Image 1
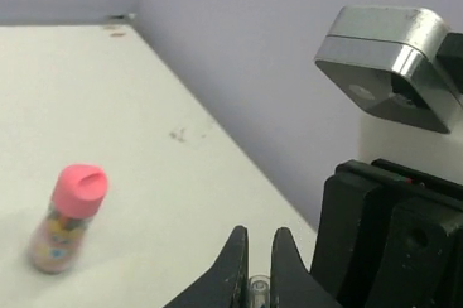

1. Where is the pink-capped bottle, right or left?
Left.
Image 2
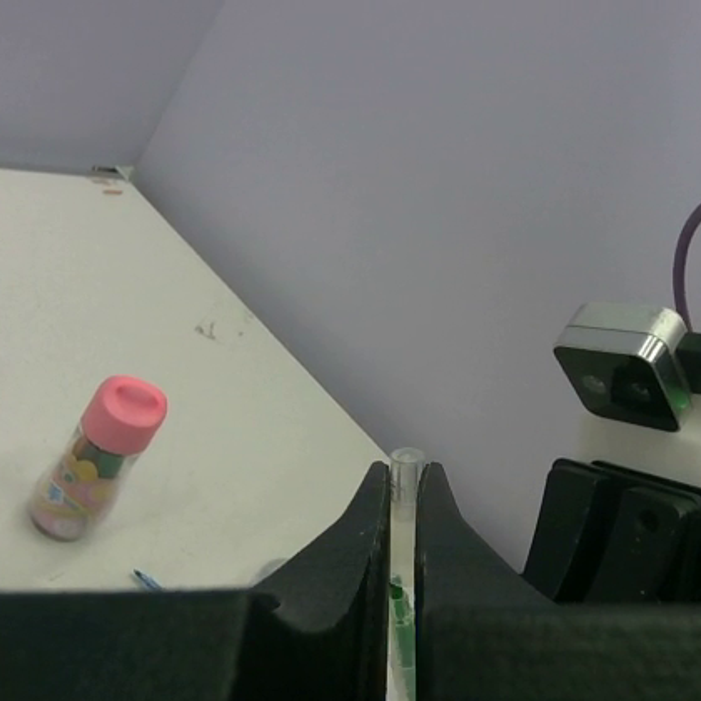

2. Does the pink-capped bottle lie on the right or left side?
Left.
